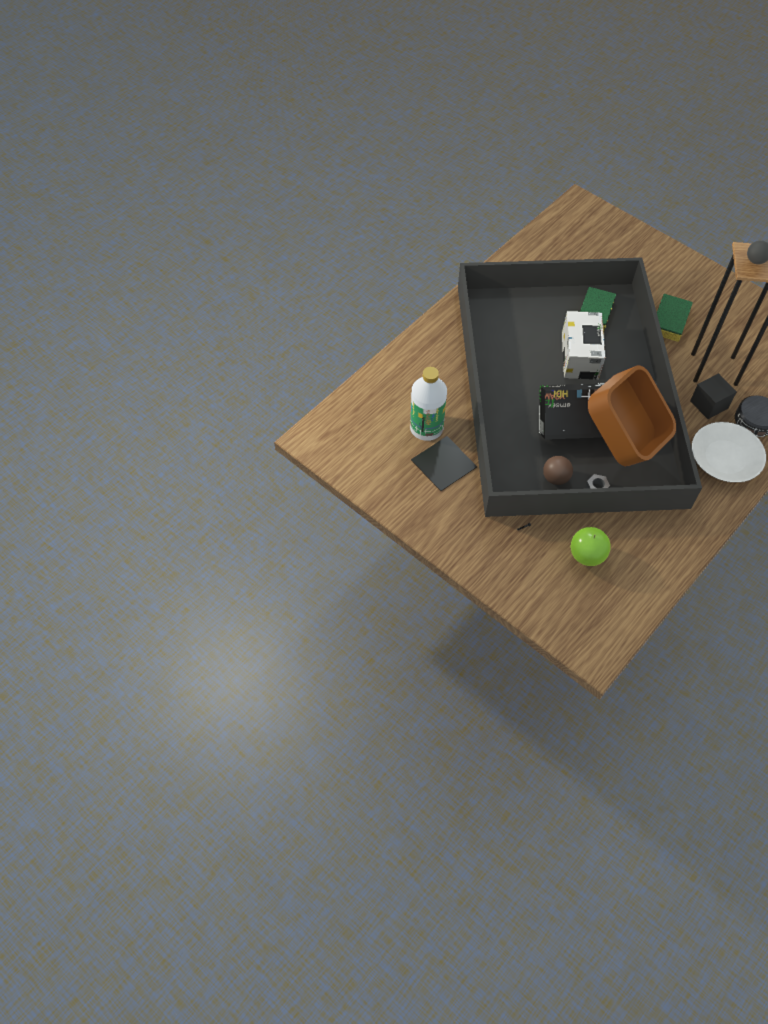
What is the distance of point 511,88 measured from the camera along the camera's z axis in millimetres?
3569

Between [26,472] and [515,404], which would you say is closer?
[515,404]

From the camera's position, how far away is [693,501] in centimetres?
184.4

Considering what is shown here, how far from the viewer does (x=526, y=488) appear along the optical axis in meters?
1.886

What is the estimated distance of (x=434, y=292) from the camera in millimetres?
3036

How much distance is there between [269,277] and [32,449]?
91.4cm

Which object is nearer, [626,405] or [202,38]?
[626,405]

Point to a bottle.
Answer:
[428,405]

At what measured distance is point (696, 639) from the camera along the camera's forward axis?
2427 millimetres

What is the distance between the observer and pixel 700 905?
2.101m

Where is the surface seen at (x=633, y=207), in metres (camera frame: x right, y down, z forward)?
(0.837, -1.022, 3.242)

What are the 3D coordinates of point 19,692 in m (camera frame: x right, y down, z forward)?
(-0.884, 0.438, 2.344)

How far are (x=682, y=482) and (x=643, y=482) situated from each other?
0.074m

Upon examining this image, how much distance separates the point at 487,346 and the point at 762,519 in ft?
3.394

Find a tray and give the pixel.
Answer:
[632, 416]

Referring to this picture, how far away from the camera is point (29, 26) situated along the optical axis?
3752 mm

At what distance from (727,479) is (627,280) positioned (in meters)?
0.549

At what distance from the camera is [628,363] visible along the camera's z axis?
2.052m
